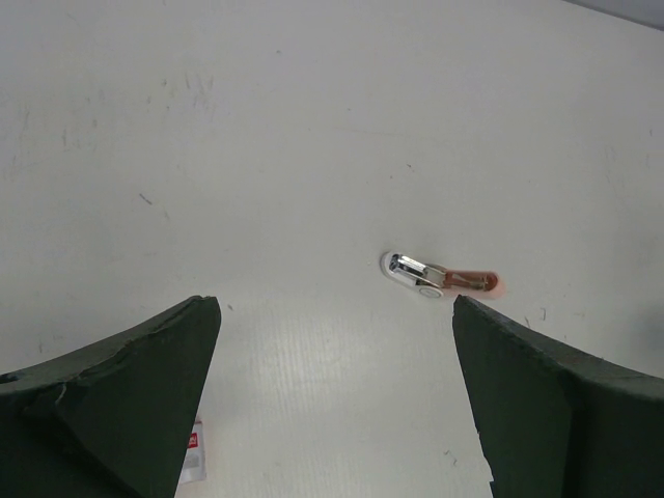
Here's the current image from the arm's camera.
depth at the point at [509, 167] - 19.2 inches
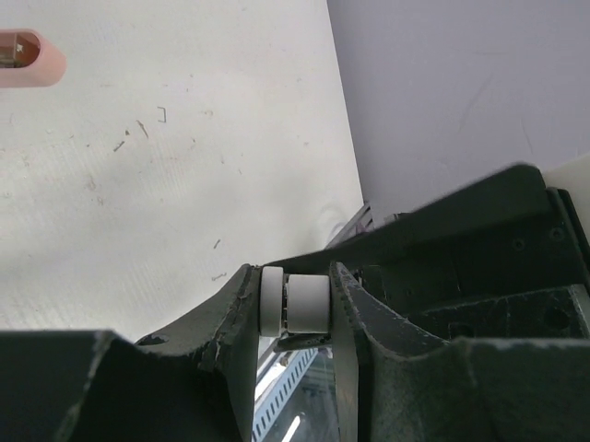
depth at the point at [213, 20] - 14.9 inches
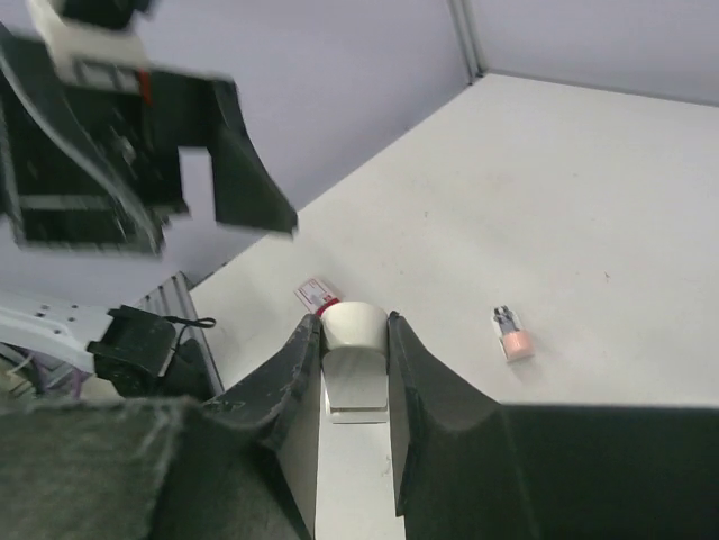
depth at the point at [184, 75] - 11.0 inches
